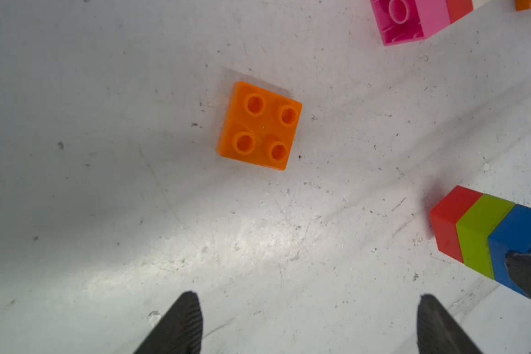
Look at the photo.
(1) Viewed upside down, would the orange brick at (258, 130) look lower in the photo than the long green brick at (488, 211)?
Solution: yes
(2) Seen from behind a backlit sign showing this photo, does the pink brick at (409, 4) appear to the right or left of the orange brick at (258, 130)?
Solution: left
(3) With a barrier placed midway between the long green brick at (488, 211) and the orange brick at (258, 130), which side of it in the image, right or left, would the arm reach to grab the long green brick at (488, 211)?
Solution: right
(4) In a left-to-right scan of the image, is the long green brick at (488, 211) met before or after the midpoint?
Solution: after
